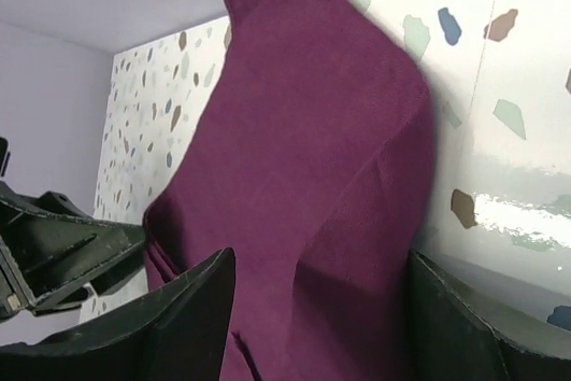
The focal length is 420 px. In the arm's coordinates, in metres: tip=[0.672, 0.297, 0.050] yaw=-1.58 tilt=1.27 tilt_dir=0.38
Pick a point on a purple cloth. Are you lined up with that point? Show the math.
Purple cloth: at (304, 174)
Where the gripper would land if lowered vertically: (317, 259)
Offset right in the image ~ -0.037 m
Offset up in the image ~ 0.044 m
Image right, in the arm's axes = (cos(yaw), sin(yaw)) = (cos(-1.58), sin(-1.58)) = (-0.009, -1.000)
Image up, in the arm's axes = (-sin(yaw), cos(yaw)) = (1.000, -0.009)
Move = offset right * image right + offset up * image up = -0.037 * (-0.009, -1.000) + 0.044 * (1.000, -0.009) = (0.044, 0.037) m
Target = tip + move = (0.672, 0.297) + (0.044, 0.037) = (0.716, 0.334) m
Distance to move = sqrt(0.044**2 + 0.037**2) = 0.057 m
Lined up (within 0.02 m)? 0.057 >= 0.02, so no
